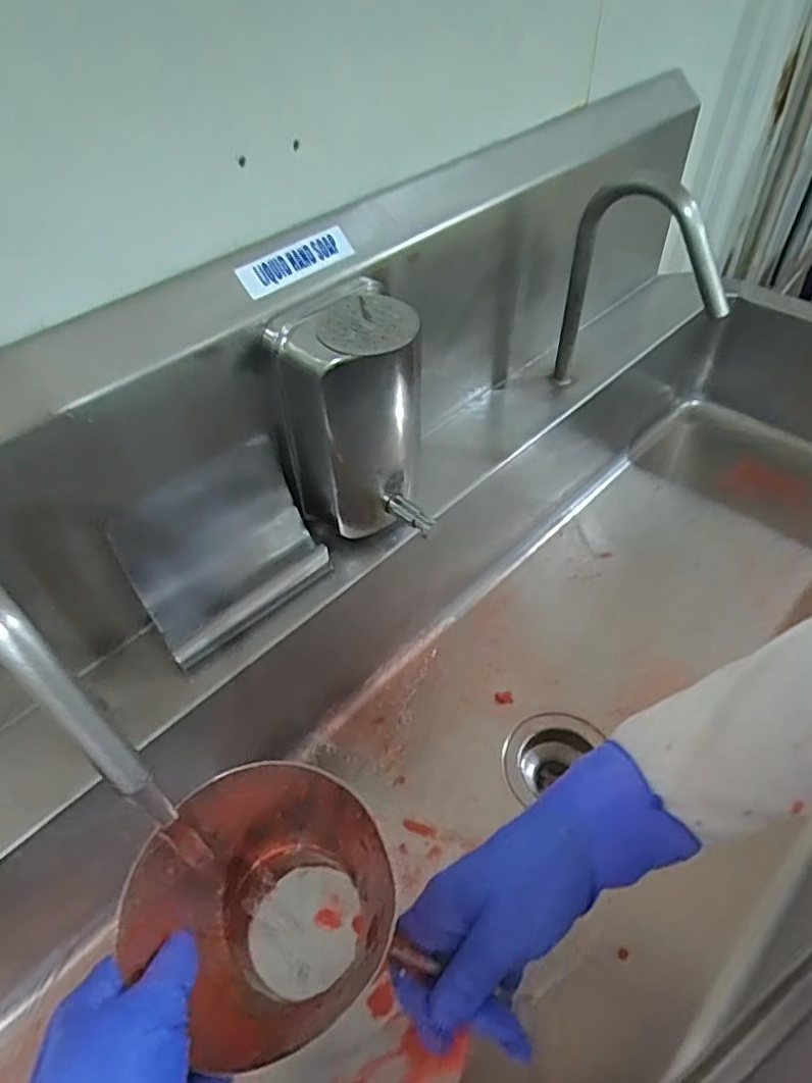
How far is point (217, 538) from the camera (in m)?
0.49
